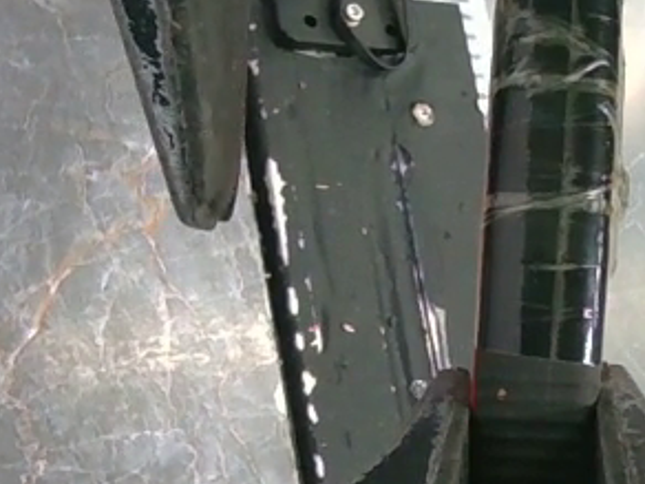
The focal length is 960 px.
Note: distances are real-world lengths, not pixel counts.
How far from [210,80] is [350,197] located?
30.2cm

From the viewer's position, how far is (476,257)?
1.430 feet

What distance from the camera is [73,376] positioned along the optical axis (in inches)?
14.22

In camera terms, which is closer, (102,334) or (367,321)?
(102,334)

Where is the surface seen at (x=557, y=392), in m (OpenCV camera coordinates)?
(0.029, 0.019, 0.115)

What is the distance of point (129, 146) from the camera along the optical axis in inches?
15.61

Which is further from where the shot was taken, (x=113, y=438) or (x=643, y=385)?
(x=643, y=385)

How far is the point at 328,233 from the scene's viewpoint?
41.5 centimetres

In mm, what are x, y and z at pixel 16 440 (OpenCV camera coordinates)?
(-99, 67, 348)

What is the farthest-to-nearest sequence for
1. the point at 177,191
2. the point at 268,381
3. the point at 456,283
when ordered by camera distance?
the point at 456,283 → the point at 268,381 → the point at 177,191

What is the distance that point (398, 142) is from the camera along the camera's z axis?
43.9 centimetres

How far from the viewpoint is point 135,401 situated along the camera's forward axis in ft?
1.20

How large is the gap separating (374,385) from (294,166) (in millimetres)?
98

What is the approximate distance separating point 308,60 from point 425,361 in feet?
0.47

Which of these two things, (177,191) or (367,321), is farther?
(367,321)

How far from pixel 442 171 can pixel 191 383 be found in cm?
15.0

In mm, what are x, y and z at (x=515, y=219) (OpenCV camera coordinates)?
(24, -3, 120)

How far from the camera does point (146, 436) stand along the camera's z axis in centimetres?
36.4

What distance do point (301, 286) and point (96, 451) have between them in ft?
0.33

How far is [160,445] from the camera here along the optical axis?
1.196ft

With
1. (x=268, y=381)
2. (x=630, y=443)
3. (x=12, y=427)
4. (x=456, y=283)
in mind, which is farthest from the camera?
(x=456, y=283)

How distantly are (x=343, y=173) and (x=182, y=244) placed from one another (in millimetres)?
78

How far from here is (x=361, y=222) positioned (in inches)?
16.64
